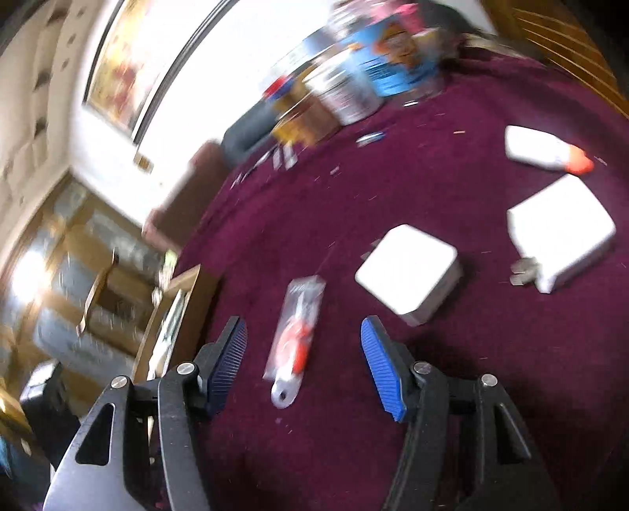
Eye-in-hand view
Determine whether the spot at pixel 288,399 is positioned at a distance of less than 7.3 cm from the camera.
no
